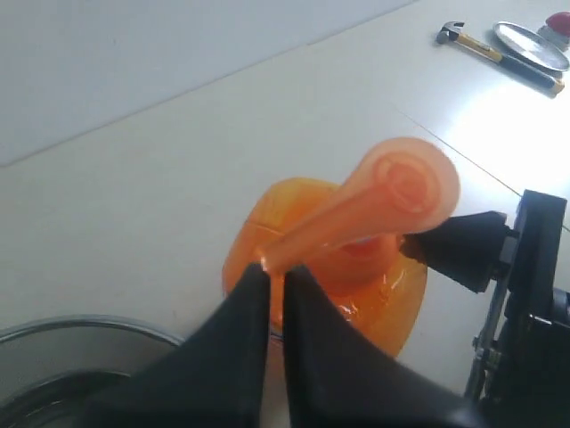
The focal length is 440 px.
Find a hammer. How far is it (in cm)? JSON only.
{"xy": [450, 31], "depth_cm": 86.2}
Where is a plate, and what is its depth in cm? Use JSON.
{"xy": [519, 39], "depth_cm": 95.6}
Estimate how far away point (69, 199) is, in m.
0.412
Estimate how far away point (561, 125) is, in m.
0.778
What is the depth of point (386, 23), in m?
0.867
